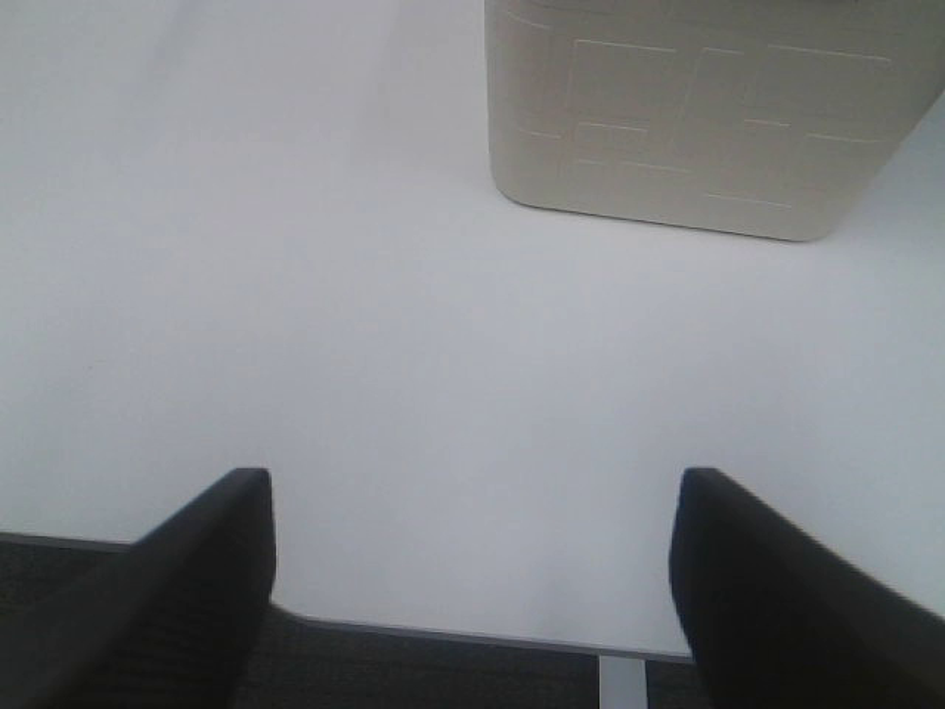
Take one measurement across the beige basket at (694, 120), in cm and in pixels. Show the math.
Real size ≈ 19.6 cm
Edges: (489, 121), (920, 121)
Size in pixels = 920 - 489 = 431 px
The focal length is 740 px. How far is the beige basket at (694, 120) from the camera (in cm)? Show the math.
Depth = focal length * real size / size in pixels = 740 * 19.6 / 431 = 33.7 cm
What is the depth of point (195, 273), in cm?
39.5
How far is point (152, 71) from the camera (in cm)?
49.0
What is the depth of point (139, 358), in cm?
36.5
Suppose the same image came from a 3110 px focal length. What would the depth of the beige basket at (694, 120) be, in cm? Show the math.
Depth = focal length * real size / size in pixels = 3110 * 19.6 / 431 = 141.4 cm
